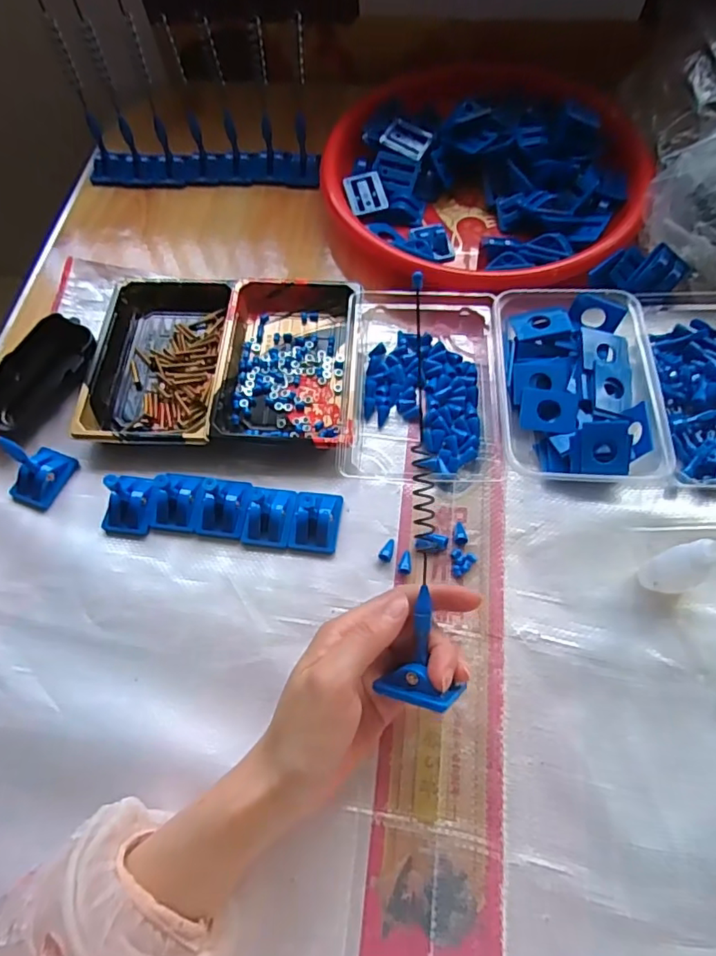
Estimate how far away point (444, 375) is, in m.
0.42
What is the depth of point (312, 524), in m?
0.39
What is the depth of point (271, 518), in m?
0.38
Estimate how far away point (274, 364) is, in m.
0.43
